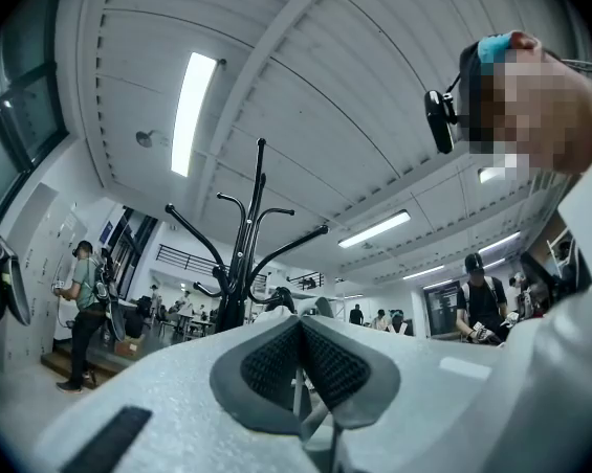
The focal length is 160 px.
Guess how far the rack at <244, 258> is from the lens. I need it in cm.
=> Approx. 35.1 centimetres.
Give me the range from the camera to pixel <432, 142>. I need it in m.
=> Approx. 1.257 metres.
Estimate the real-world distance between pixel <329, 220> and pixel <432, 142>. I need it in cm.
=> Approx. 178.5 centimetres.
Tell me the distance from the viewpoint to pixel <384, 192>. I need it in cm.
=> Approx. 190.7 centimetres.
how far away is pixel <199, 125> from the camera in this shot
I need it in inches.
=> Approx. 50.4 inches.
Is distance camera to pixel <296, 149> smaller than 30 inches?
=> Nope.
